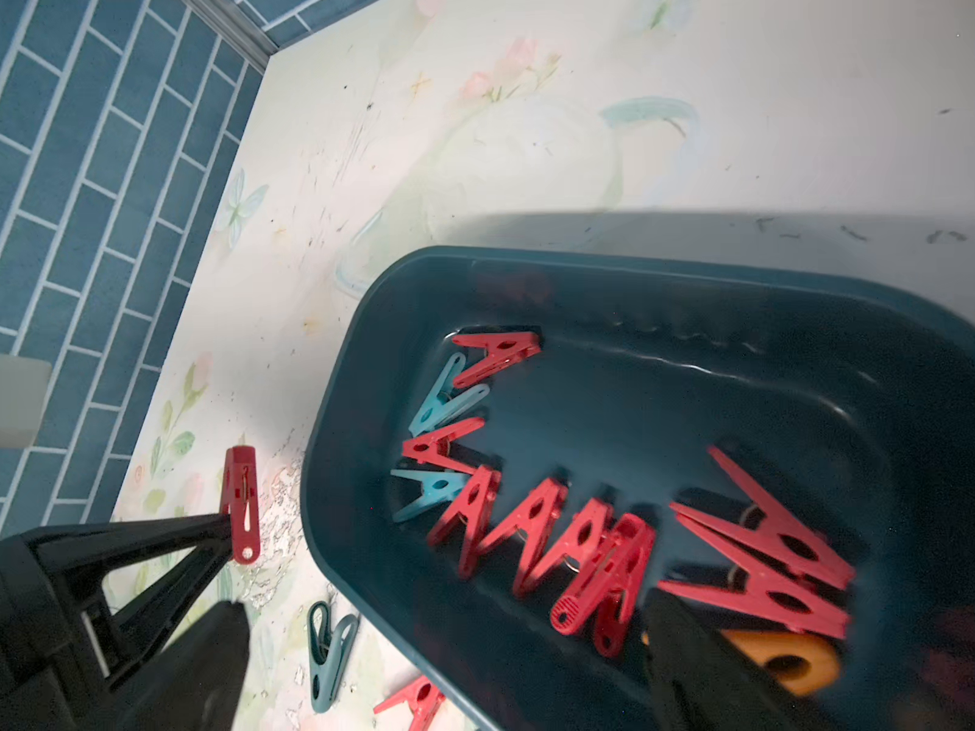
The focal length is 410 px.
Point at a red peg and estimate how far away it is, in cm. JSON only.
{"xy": [470, 508], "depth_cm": 22.6}
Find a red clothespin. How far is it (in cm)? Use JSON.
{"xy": [507, 346], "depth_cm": 24.4}
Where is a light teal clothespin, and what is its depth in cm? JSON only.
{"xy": [442, 409], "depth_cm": 25.4}
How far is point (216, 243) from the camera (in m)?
0.545
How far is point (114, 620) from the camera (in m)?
0.152
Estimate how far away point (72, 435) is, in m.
0.541
